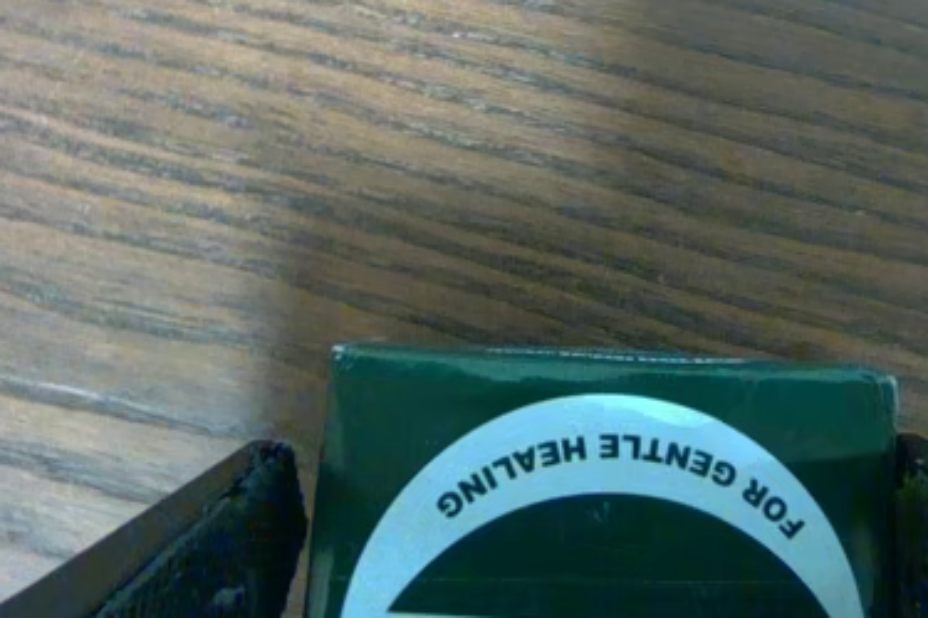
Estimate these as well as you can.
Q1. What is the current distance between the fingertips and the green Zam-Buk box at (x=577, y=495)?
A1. around 0.5 inches

